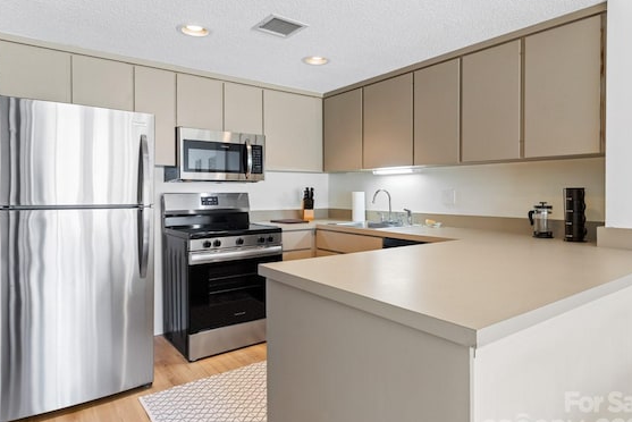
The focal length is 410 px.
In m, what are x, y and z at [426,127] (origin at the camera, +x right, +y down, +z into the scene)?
(0.78, -0.59, 2.91)

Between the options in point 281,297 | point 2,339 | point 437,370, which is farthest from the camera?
point 2,339

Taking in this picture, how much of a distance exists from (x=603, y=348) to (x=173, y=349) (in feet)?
8.88

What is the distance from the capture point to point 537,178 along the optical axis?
262 centimetres

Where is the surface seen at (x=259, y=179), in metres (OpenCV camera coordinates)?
(-0.47, -0.26, 3.40)

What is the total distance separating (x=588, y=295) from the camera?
3.56 feet

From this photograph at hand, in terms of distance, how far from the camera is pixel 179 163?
3022 millimetres

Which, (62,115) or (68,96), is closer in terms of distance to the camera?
(62,115)

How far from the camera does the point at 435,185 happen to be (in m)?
3.29

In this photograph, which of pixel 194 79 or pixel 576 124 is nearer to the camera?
pixel 576 124

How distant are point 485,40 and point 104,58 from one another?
2.46 meters

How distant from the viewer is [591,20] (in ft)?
6.71

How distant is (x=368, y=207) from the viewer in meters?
3.88

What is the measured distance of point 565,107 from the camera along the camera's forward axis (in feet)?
7.08

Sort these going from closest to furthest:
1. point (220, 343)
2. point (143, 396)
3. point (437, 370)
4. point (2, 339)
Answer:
1. point (437, 370)
2. point (2, 339)
3. point (143, 396)
4. point (220, 343)

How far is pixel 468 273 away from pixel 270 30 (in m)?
1.80

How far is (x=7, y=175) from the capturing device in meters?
1.97

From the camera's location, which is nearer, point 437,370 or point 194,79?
point 437,370

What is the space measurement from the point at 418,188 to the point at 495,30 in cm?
139

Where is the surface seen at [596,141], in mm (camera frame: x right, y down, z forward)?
(1412, -351, 2053)

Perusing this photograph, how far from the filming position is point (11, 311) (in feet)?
6.58

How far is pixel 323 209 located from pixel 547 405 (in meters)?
3.31

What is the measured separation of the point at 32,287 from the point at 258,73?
211 cm
